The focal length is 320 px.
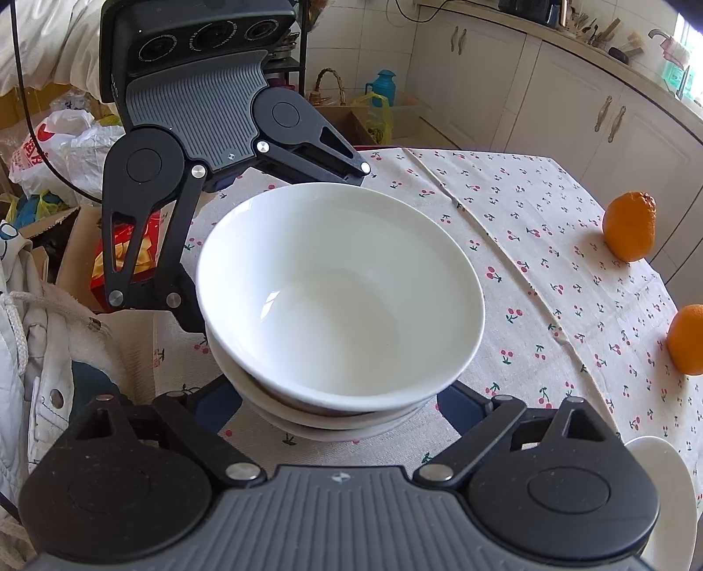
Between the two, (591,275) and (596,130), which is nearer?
(591,275)

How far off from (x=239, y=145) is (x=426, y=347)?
0.136m

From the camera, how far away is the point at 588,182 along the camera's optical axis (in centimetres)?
81.8

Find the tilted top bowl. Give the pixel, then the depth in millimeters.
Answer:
[341, 294], 153 millimeters

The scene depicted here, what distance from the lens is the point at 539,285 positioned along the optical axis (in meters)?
0.260

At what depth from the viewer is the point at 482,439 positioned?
0.068 m

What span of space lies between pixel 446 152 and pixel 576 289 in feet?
0.799

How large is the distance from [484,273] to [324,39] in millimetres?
1696

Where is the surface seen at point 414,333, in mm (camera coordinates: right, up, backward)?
(32, -14, -137)

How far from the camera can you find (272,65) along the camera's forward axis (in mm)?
1130

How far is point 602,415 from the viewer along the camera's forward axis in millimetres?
184

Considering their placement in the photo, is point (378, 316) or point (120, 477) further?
point (378, 316)

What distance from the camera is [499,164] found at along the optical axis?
39.5 cm

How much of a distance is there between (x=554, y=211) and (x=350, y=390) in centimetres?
37.8

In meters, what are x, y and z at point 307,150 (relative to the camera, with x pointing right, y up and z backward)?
(-0.020, 0.090, -0.182)

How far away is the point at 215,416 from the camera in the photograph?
0.345ft

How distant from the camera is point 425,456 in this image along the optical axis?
16.8 centimetres

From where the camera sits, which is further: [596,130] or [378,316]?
[596,130]
